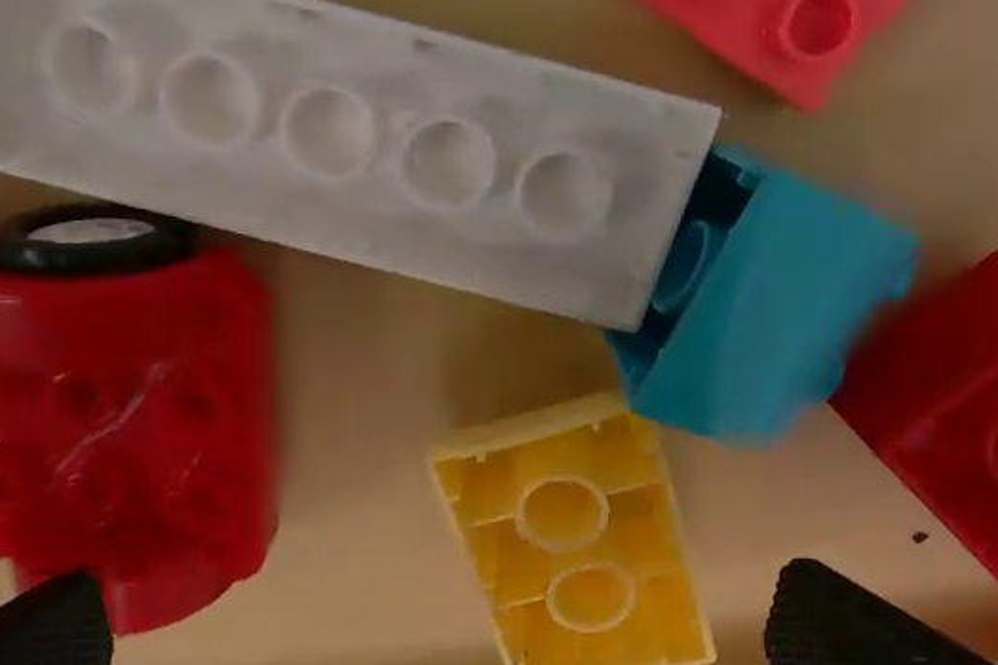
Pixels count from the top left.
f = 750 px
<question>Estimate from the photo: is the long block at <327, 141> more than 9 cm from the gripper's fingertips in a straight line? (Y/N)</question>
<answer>N</answer>
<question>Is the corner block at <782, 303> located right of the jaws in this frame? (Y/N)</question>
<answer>Y</answer>
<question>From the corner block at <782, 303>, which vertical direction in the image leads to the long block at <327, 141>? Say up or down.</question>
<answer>up</answer>
